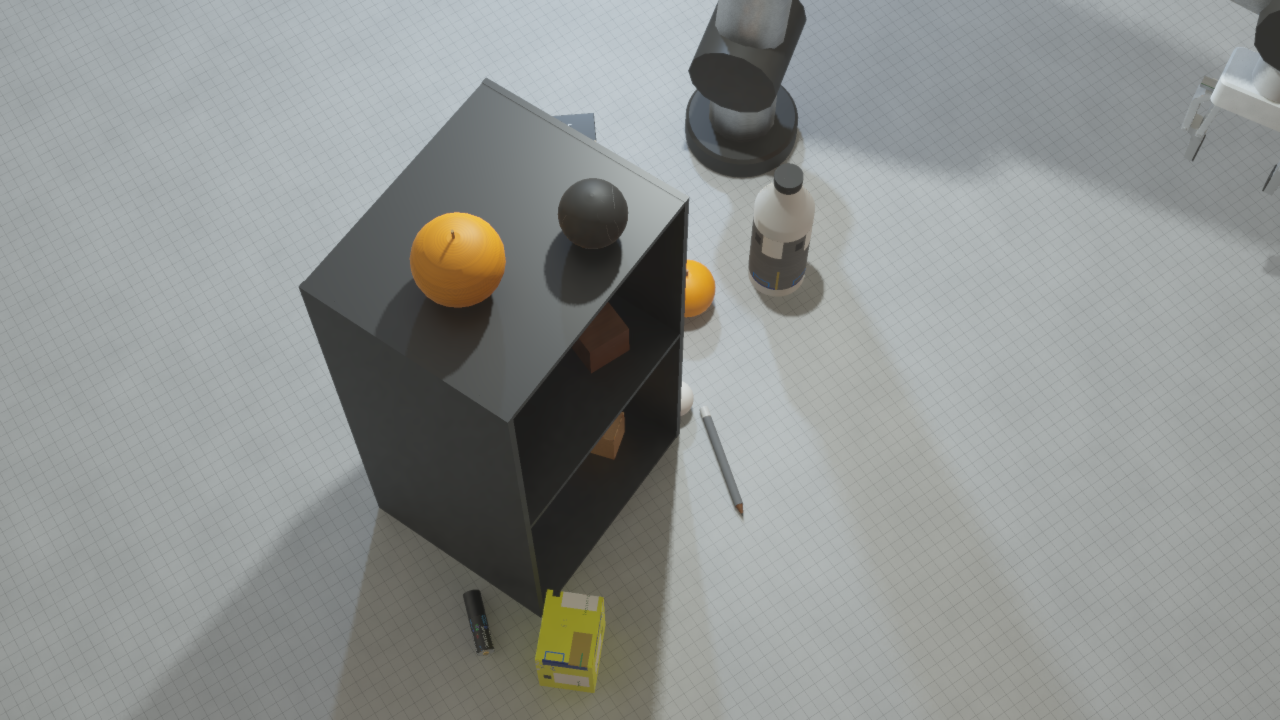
Quick one: depth of the spot at [377, 479]?
[1] 1.75m
[2] 0.94m
[1] 1.75m

Find the depth of the box at pixel [570, 641].
[1] 2.39m
[2] 1.68m
[3] 1.18m
[2] 1.68m

Depth-wise, which is further back, the block at pixel [602, 339] or the spot at [303, 149]?
[1] the spot at [303, 149]
[2] the block at pixel [602, 339]
[1] the spot at [303, 149]

Distance, the block at pixel [602, 339] to the box at pixel [570, 641]?
[1] 0.17m
[2] 0.30m
[3] 0.52m
[2] 0.30m

quick q: the spot at [710, 426] under 3.4m from the cam?
[1] Yes
[2] No
[1] Yes

hey which is further back, the ball at pixel [593, 213] or the pen at pixel [722, 459]
[1] the pen
[2] the ball
[1] the pen

